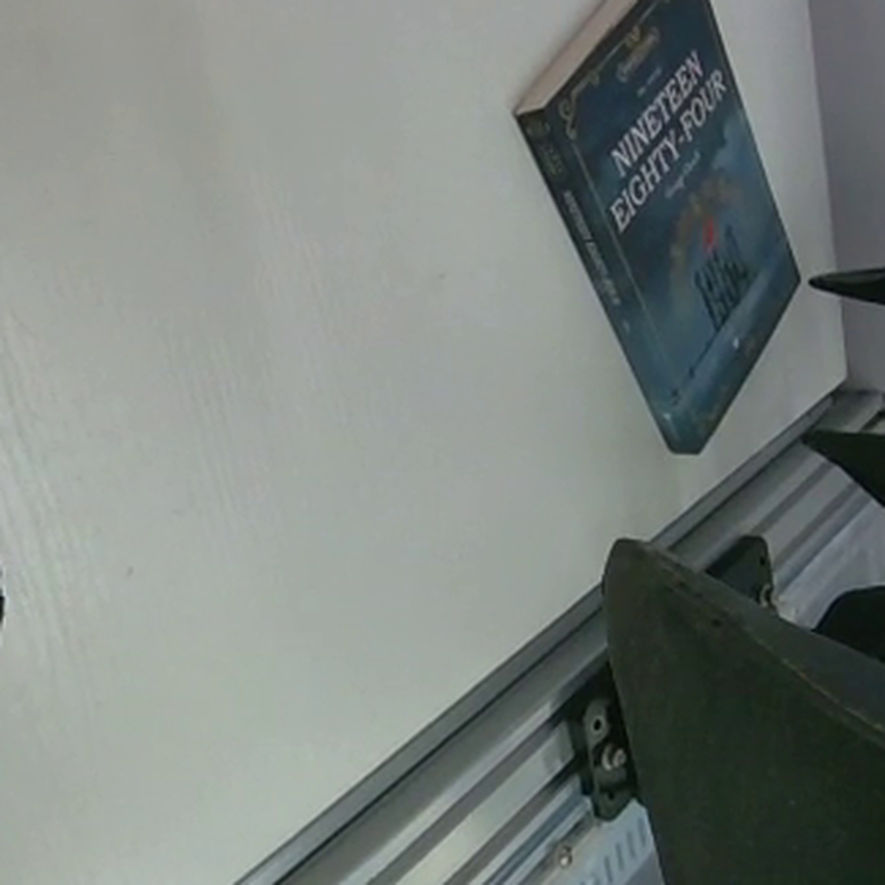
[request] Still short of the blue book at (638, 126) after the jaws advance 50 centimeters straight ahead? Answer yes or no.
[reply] No.
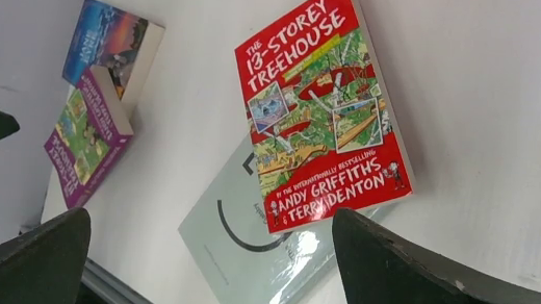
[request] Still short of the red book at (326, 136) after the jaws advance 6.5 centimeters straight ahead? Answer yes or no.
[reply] Yes.
